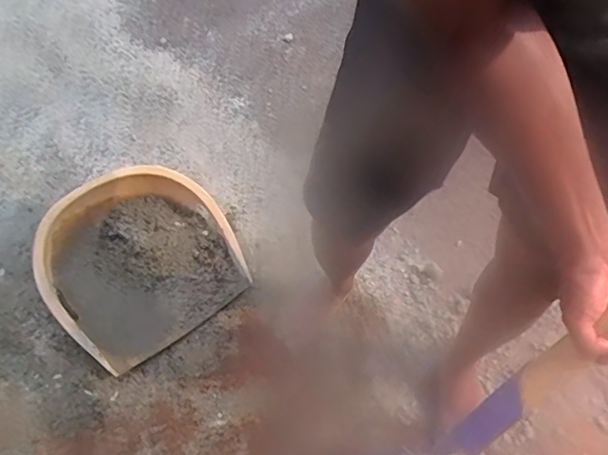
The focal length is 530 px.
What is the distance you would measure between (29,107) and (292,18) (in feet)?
2.655

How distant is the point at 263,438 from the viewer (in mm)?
1092

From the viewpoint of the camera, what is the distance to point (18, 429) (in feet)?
3.511

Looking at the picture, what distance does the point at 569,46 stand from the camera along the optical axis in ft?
1.706

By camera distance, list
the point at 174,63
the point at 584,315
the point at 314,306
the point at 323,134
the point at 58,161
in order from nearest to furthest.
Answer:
the point at 584,315 → the point at 323,134 → the point at 314,306 → the point at 58,161 → the point at 174,63

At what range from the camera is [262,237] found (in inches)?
50.55

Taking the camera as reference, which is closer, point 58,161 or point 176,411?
point 176,411

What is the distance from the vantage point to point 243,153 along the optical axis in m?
1.406

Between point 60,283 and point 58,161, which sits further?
point 58,161

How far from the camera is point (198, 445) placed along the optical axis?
108.6 cm

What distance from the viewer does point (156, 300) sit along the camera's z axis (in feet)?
3.992

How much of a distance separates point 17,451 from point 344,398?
67.2 cm

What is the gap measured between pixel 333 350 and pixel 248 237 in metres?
0.340

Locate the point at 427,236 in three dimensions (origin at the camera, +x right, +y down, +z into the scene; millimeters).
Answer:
(307, 22, 1307)

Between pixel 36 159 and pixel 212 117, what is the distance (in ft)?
1.544

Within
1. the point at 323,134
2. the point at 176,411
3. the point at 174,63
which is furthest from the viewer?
the point at 174,63

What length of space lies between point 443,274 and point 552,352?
2.315ft

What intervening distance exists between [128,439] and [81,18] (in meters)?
1.191

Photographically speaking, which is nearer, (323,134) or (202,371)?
(323,134)

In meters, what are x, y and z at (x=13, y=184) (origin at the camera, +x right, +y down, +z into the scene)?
(-0.737, -0.108, 1.334)

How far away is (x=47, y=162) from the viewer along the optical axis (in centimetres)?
137.0

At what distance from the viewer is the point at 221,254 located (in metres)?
1.248

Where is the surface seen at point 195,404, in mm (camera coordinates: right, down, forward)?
(-232, 378, 1121)
